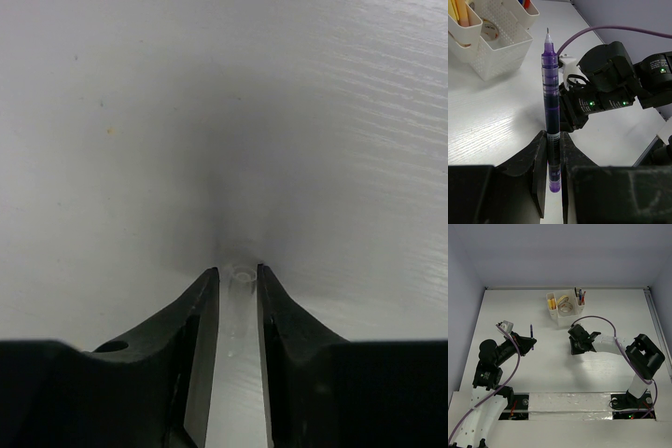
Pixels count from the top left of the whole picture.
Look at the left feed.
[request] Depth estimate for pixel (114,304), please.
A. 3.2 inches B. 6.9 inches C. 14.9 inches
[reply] B
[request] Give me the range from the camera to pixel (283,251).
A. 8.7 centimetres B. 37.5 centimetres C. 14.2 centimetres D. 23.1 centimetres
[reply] C
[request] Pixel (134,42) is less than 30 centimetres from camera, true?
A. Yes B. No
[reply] A
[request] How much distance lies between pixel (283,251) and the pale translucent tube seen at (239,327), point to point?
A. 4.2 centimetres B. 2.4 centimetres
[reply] A
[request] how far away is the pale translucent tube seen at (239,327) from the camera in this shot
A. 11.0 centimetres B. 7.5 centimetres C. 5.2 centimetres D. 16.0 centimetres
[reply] D
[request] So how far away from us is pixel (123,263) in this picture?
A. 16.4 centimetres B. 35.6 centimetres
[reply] A
